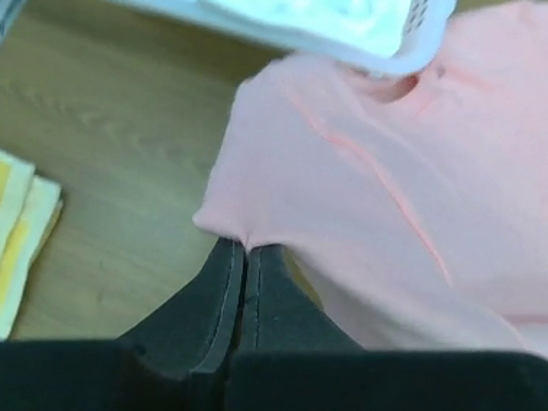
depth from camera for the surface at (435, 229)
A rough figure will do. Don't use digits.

Forty-five centimetres.

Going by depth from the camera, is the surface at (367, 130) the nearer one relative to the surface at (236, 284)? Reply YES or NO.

NO.

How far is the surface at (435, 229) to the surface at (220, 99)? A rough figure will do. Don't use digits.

Twenty-one centimetres.

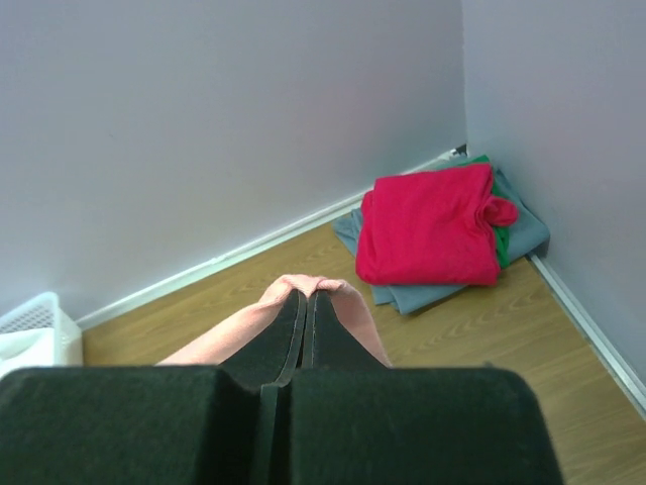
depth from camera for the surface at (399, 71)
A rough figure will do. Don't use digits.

Sixty-two centimetres.

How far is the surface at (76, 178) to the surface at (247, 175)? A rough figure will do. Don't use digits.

Twenty-six centimetres.

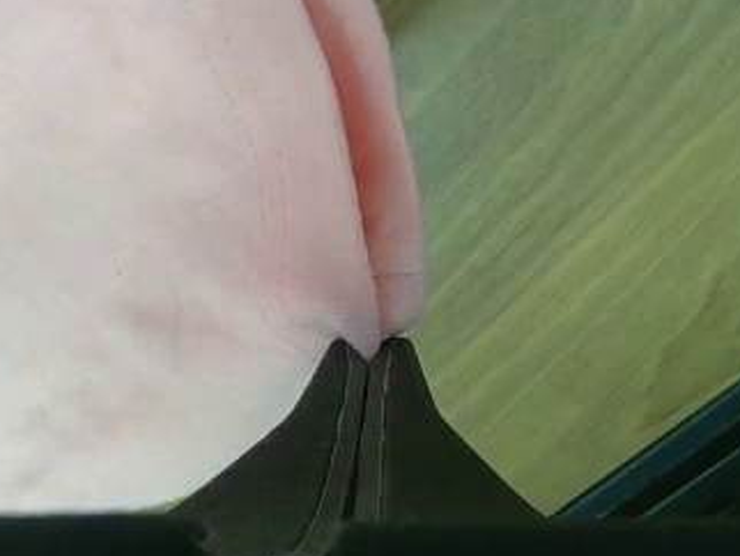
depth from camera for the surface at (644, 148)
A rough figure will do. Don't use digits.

Twenty-one centimetres.

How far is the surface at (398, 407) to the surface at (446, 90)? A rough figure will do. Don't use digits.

Ten centimetres.

